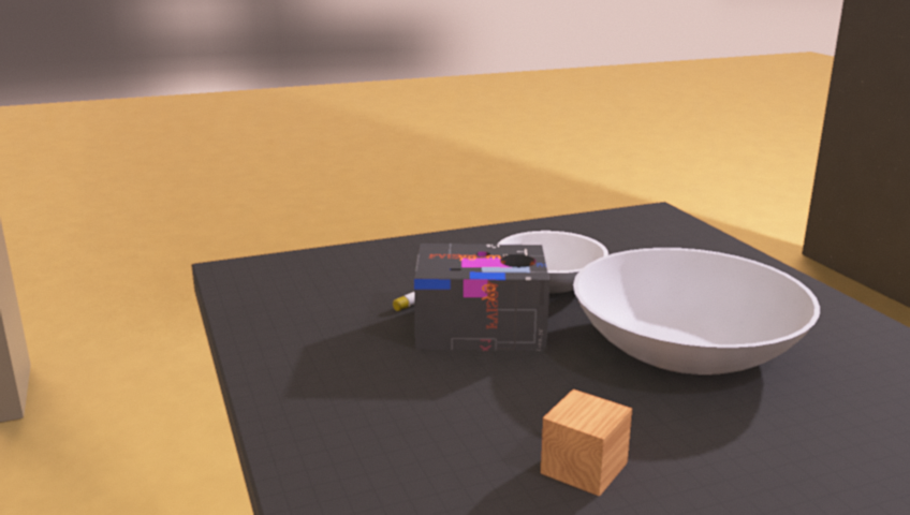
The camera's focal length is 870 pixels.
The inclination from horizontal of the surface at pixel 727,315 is 33°.
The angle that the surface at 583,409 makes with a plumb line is 90°.
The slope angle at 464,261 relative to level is 0°.
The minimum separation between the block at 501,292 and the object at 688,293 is 0.019 m.
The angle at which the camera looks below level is 22°.
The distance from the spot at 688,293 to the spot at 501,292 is 0.170 m.
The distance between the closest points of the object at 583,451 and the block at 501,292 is 0.118 m.
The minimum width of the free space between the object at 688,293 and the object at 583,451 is 0.075 m.
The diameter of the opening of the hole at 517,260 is 0.028 m.
